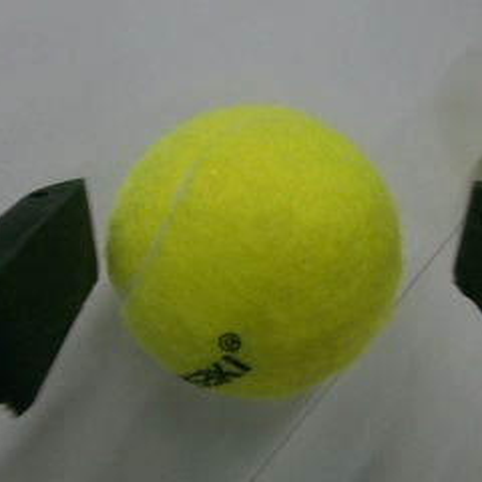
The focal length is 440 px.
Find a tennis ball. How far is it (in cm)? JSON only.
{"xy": [254, 235], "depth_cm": 7.2}
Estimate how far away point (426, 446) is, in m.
0.13
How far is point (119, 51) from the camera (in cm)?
14.6
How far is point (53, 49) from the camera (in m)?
0.14
